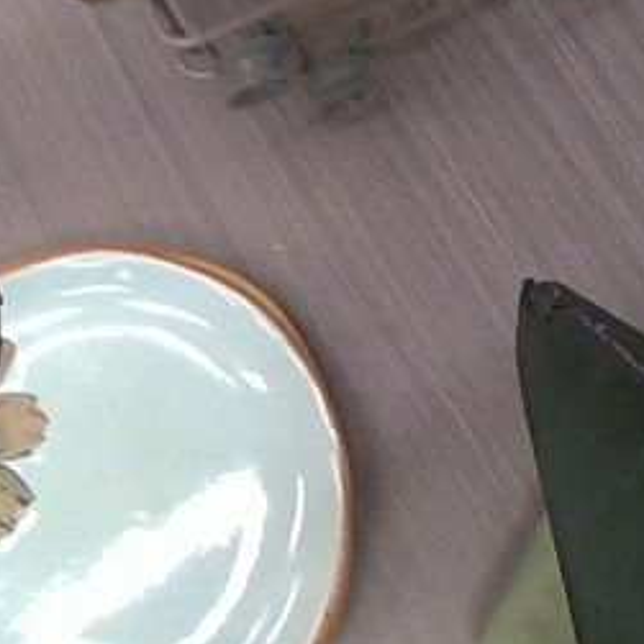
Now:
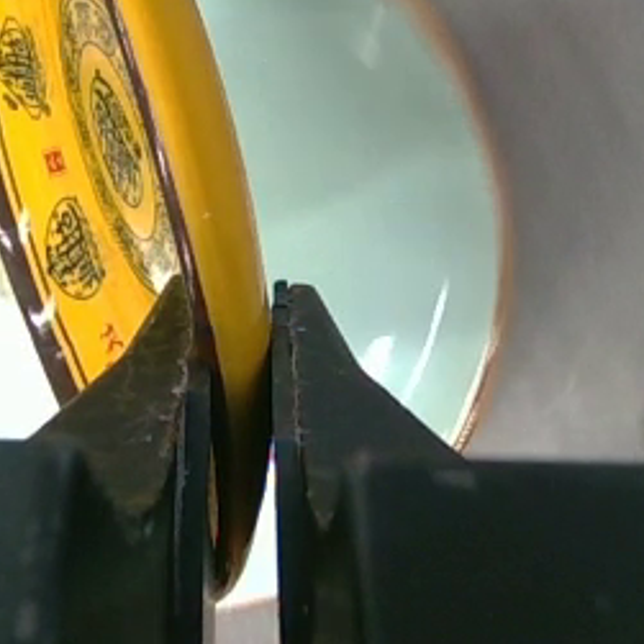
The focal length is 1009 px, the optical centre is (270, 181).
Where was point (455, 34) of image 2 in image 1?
[308, 337]
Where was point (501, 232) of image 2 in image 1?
[337, 471]
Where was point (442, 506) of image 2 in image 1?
on the gripper
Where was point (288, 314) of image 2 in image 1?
on the gripper
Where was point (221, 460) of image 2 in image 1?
on the gripper
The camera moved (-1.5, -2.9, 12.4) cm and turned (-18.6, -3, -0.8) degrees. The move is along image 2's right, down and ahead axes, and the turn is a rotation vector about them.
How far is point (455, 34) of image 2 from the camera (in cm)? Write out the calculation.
In image 1: (308, 337)
Lens distortion: small
Corrected for the turn = (308, 337) rotated by (18.6, 3, 0.8) degrees = (362, 7)
Disparity in x = 362 - 455 = -93 px
Pixels from centre = 362 - 270 = 92 px
Depth = (focal length × move right - pixels from centre × move ahead) / disparity = (1009 × (-1.5) - 92 × 12.4) / (-93) = (-1513.5 - 1140.8) / (-93) = -2654.3 / (-93) = 28.5 cm
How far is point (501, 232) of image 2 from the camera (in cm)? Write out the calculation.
In image 1: (337, 471)
Lens distortion: small
Corrected for the turn = (337, 471) rotated by (18.6, 3, 0.8) degrees = (385, 138)
Disparity in x = 385 - 501 = -116 px
Pixels from centre = 385 - 270 = 115 px
Depth = (focal length × move right - pixels from centre × move ahead) / disparity = (1009 × (-1.5) - 115 × 12.4) / (-116) = (-1513.5 - 1426) / (-116) = -2939.5 / (-116) = 25.3 cm
